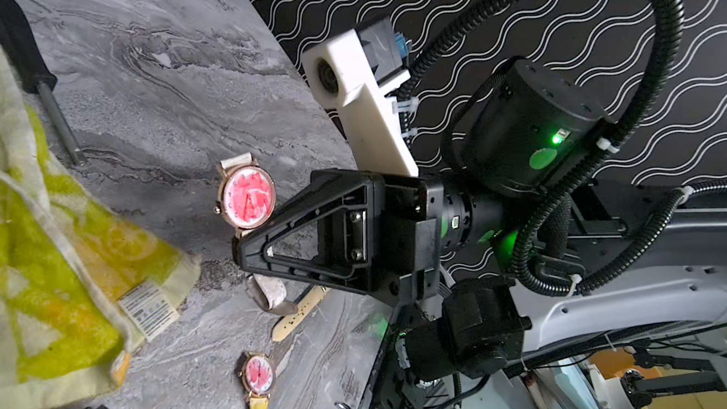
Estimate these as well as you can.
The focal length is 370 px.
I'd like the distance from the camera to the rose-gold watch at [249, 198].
about 18.7 centimetres

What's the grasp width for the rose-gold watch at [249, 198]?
about 2.9 centimetres

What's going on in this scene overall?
A black robotic arm with a gripper is reaching over a grey marbled surface where two watches with pink faces lie. A yellow-green patterned cloth with a white label and a tool with a dark handle are off to one side. Behind the arm is a dark surface with wavy white lines.

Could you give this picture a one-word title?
Robotics

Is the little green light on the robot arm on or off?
The green light is on.

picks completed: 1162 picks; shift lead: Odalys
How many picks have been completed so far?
So far, 1162 picks have been completed.

